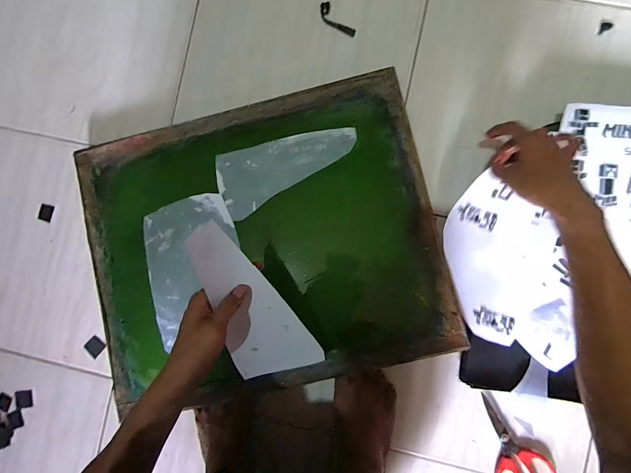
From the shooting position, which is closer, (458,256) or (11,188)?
(458,256)

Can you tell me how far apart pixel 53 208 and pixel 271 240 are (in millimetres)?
411

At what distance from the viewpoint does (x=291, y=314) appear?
44.1 cm

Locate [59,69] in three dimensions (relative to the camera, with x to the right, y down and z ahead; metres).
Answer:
(-0.461, -0.301, 0.585)

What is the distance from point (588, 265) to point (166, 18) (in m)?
0.733

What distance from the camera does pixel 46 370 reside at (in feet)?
1.940

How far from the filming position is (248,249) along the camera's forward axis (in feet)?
1.735

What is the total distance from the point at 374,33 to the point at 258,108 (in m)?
0.242

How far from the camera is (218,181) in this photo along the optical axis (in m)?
0.533

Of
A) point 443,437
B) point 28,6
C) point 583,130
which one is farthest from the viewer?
point 28,6

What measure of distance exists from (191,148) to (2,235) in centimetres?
40.8

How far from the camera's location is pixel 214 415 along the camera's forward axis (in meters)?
0.549

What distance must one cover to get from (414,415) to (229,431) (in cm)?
31.5

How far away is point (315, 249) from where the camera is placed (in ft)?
1.747

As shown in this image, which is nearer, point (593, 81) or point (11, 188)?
point (593, 81)

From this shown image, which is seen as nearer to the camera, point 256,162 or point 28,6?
point 256,162

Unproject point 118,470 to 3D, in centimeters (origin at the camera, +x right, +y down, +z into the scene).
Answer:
(-20.9, 24.8, 34.5)

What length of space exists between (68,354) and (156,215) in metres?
0.313

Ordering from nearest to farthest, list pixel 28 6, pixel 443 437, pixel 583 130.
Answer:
pixel 583 130 → pixel 443 437 → pixel 28 6

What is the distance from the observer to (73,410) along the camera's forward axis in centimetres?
59.1

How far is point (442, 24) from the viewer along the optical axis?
0.554 m

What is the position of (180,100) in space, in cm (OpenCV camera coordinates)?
(-24.1, -24.4, 58.2)

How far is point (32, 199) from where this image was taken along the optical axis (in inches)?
23.25
